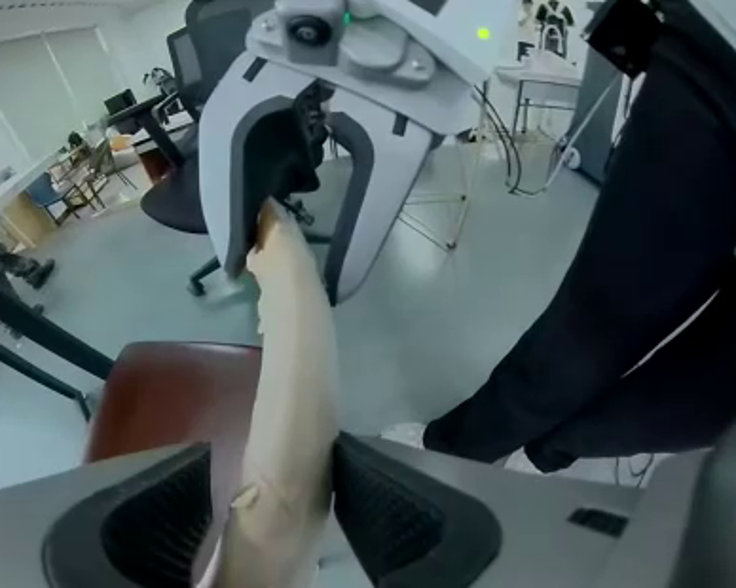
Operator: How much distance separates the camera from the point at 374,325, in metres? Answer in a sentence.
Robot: From where the picture was taken, the point at 374,325 is about 0.956 metres away.
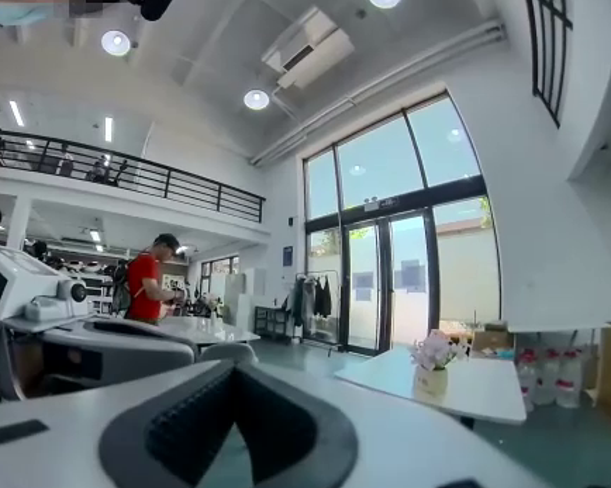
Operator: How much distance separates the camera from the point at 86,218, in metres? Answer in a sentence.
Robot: From where the picture was taken, the point at 86,218 is about 2.767 metres away.
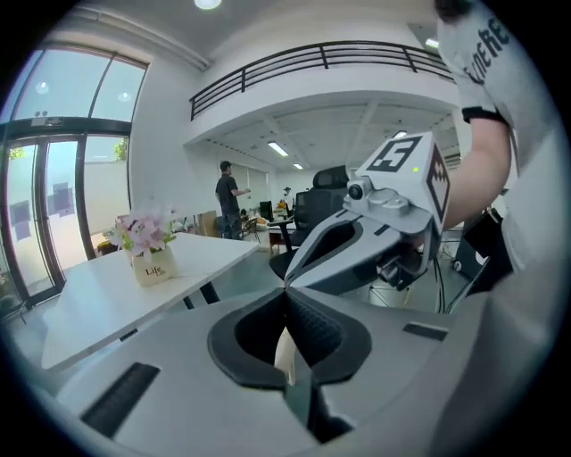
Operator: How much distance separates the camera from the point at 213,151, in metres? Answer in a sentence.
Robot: From where the picture was taken, the point at 213,151 is about 3.181 metres away.
